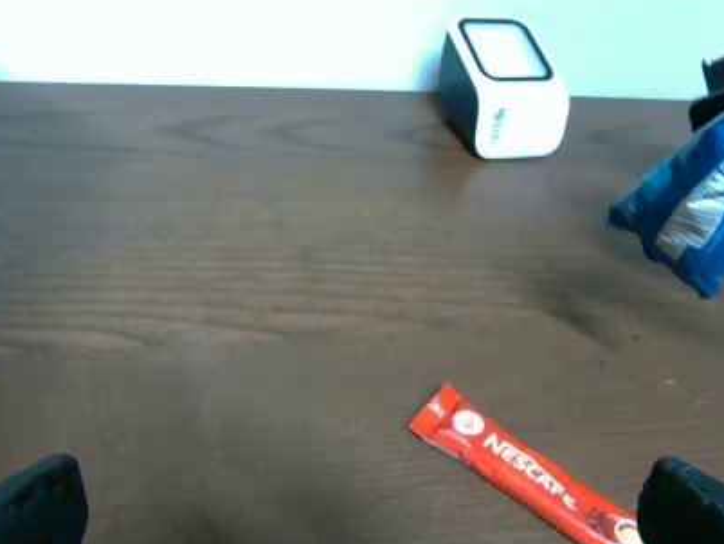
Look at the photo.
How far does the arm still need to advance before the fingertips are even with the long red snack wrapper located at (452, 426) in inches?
6.0 inches from the fingertips.
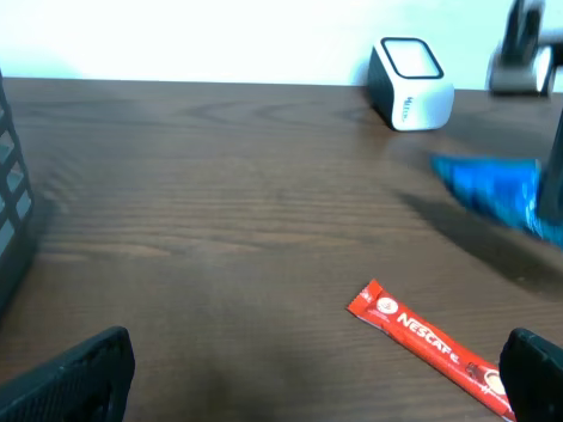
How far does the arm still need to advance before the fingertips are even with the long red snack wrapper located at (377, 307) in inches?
6.0 inches from the fingertips.
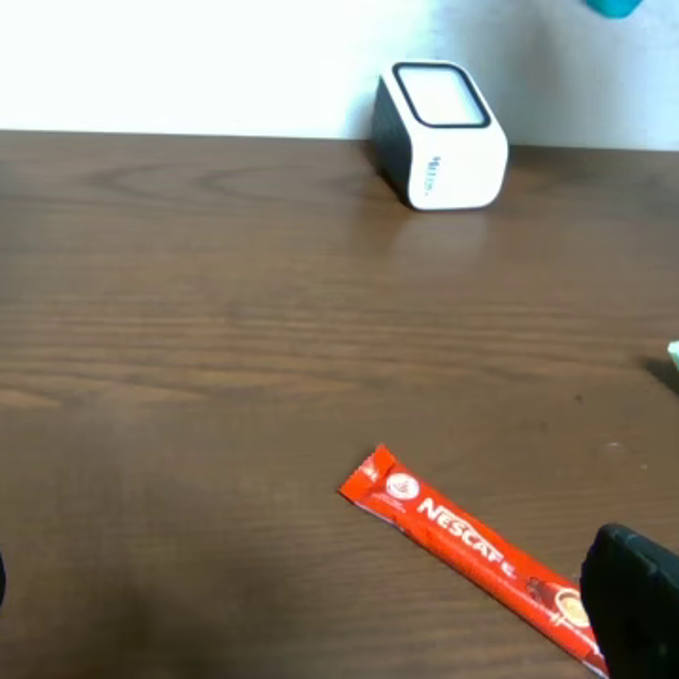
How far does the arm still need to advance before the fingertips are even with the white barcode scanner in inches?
17.1 inches from the fingertips.
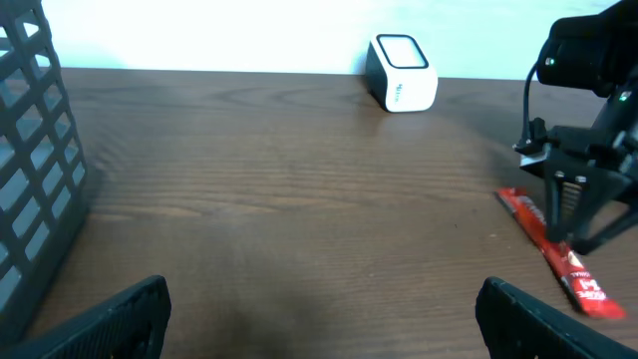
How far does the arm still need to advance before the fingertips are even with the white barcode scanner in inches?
16.9 inches from the fingertips.
